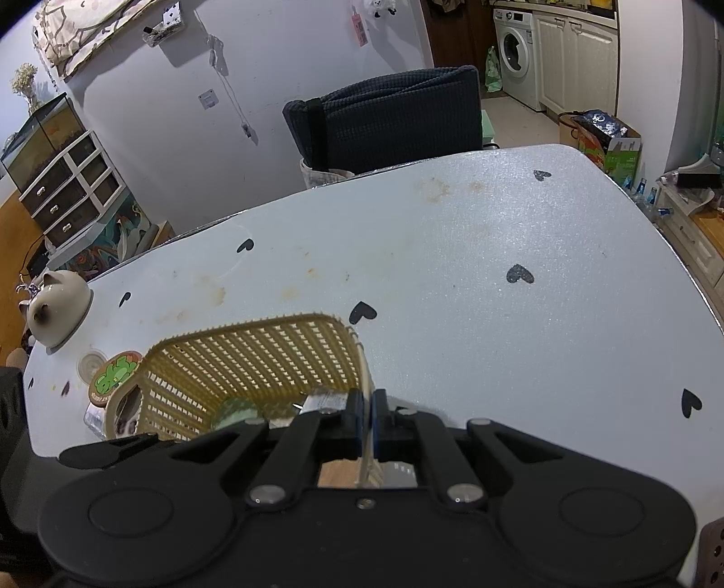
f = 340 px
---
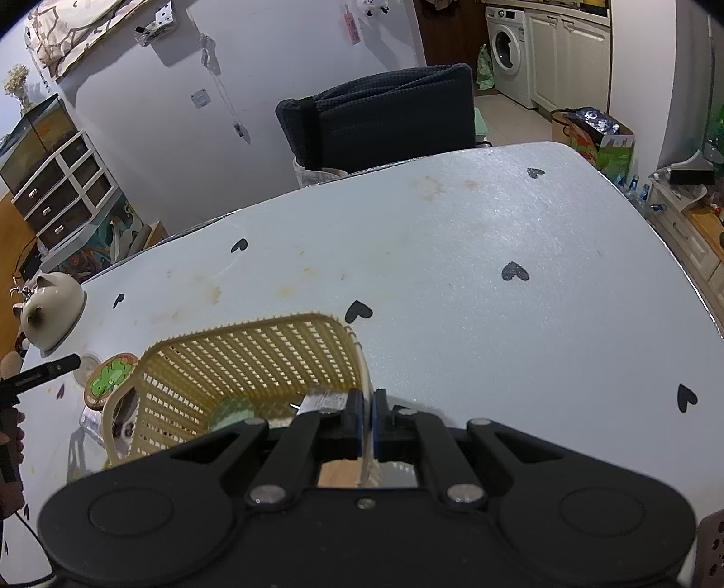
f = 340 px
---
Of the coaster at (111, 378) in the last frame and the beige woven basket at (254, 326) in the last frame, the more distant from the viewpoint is the coaster.
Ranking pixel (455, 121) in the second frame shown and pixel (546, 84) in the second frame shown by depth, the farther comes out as pixel (546, 84) in the second frame shown.
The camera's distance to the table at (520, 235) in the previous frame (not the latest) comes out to 0.336 meters.
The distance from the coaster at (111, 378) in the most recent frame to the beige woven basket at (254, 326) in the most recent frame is 0.286 meters.
